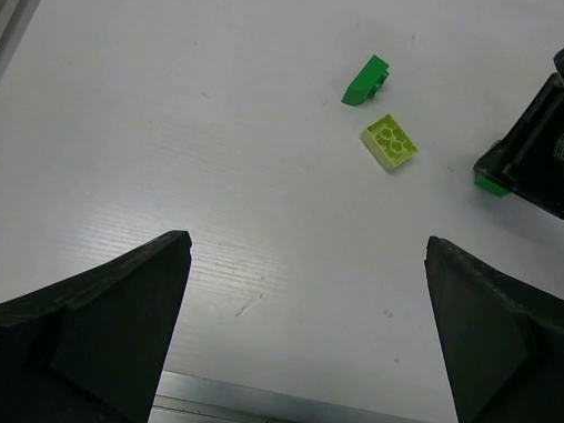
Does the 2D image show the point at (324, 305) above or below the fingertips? The point at (324, 305) appears below the fingertips in the 2D image.
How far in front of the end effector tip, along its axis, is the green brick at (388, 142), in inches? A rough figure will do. 9in.
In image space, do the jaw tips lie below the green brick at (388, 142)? Yes.
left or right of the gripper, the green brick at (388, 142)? I'm going with right.
